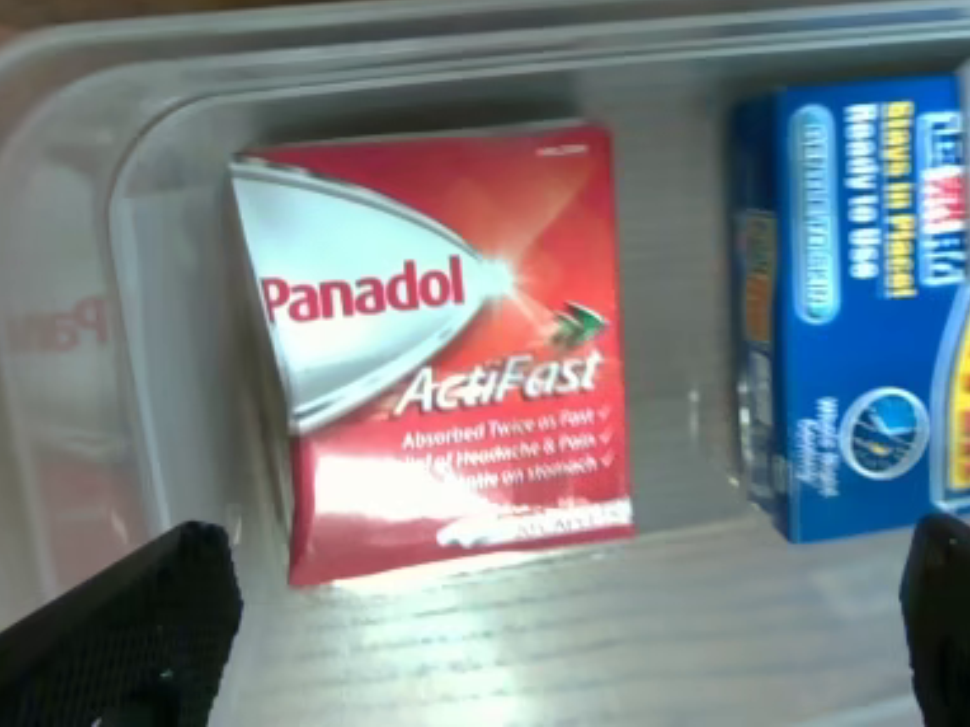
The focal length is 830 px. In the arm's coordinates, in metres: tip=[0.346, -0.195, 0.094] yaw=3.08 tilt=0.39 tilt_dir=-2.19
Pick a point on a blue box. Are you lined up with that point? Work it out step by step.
Blue box: pixel (945, 400)
Where the gripper would land: (471, 406)
Gap right in the image: about 0.108 m
Gap up in the image: about -0.006 m
Image right, in the arm's axes = (cos(yaw), sin(yaw)) = (cos(3.08), sin(3.08)) = (-0.998, 0.062)
Image up, in the arm's axes = (-sin(yaw), cos(yaw)) = (-0.062, -0.998)
Move = gap right * image right + gap up * image up = 0.108 * (-0.998, 0.062) + (-0.006) * (-0.062, -0.998) = (-0.107, 0.013) m
Goal = tip + move = (0.346, -0.195) + (-0.107, 0.013) = (0.239, -0.182) m
Length of the move = sqrt((-0.107)^2 + 0.013^2) = 0.108 m
Lined up (within 0.02 m)? 0.108 >= 0.02, so no
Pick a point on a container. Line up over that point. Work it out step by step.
Container: pixel (704, 624)
Where the gripper would land: (471, 406)
Gap right in the image: about 0.068 m
Gap up in the image: about -0.076 m
Image right, in the arm's axes = (cos(yaw), sin(yaw)) = (cos(3.08), sin(3.08)) = (-0.998, 0.062)
Image up, in the arm's axes = (-sin(yaw), cos(yaw)) = (-0.062, -0.998)
Move = gap right * image right + gap up * image up = 0.068 * (-0.998, 0.062) + (-0.076) * (-0.062, -0.998) = (-0.063, 0.080) m
Goal = tip + move = (0.346, -0.195) + (-0.063, 0.080) = (0.283, -0.115) m
Length of the move = sqrt((-0.063)^2 + 0.080^2) = 0.102 m
Lined up already (within 0.02 m)? 0.102 >= 0.02, so no
